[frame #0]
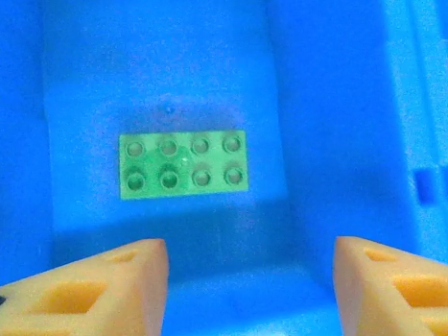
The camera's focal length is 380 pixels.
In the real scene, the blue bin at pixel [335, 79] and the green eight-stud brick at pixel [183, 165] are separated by 8.4 cm, point to point.
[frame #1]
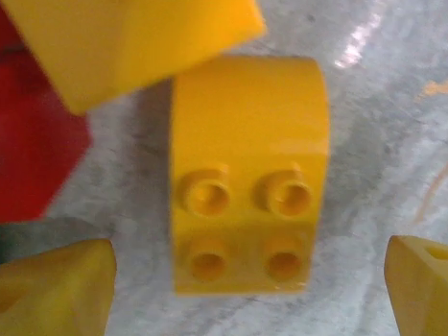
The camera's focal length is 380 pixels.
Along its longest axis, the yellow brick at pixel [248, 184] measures 5.3 cm.
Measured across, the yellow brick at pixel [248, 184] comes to 3.1 cm.
